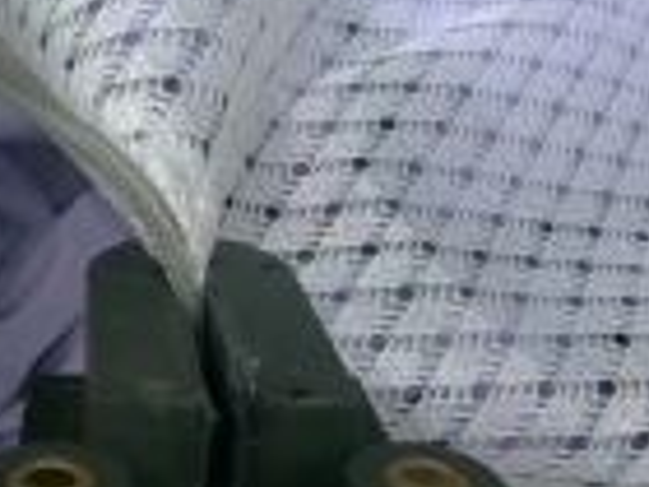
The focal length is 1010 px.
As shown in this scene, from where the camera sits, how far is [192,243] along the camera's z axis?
0.333 ft

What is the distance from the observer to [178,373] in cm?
8.1

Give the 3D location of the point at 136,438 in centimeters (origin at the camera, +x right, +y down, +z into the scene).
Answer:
(-1.4, 1.5, 7.6)

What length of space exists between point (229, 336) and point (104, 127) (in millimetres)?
34

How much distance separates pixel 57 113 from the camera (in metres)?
0.12

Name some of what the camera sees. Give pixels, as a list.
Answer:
- mesh (549, 99)

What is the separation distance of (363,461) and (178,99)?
53mm

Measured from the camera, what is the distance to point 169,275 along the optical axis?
0.10 m

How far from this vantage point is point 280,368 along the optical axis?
8.2 cm

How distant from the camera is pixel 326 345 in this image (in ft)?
0.29

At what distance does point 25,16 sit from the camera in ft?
0.40

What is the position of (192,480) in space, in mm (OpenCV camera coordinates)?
(-10, 18, 78)

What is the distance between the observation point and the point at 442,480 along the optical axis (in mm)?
76
